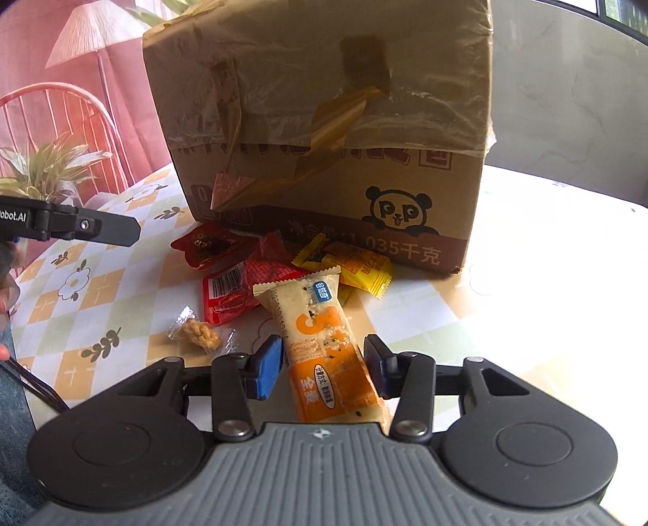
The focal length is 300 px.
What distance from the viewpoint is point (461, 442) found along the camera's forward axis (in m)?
0.049

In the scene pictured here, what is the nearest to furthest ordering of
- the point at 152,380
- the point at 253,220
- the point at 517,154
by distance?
the point at 152,380
the point at 253,220
the point at 517,154

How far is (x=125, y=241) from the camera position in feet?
0.517

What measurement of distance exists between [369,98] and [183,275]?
0.710 feet

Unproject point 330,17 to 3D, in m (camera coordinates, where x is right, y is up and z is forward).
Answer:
(0.005, 0.142, 0.128)

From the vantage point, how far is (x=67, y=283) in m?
0.285

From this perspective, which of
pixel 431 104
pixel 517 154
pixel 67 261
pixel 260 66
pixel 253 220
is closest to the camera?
pixel 431 104

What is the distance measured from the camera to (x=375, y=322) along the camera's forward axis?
0.641ft

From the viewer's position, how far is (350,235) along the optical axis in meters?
0.238

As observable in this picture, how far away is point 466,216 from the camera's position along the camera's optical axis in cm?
18.1

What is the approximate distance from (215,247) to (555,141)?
5.078 ft

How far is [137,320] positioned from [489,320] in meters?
0.275

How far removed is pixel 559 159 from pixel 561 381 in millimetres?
1514

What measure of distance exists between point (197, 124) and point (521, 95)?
142.2 centimetres

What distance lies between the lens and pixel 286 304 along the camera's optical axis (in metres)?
0.148

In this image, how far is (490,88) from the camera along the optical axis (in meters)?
0.123

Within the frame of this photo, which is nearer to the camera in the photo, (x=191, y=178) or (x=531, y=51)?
(x=191, y=178)

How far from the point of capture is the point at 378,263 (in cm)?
22.6

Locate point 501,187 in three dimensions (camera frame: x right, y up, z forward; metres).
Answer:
(0.222, 0.098, 0.317)

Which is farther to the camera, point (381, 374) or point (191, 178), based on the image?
point (191, 178)

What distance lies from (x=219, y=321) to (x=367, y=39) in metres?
0.209

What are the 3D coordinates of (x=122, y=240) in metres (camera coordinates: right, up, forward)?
(-0.122, 0.016, 0.156)
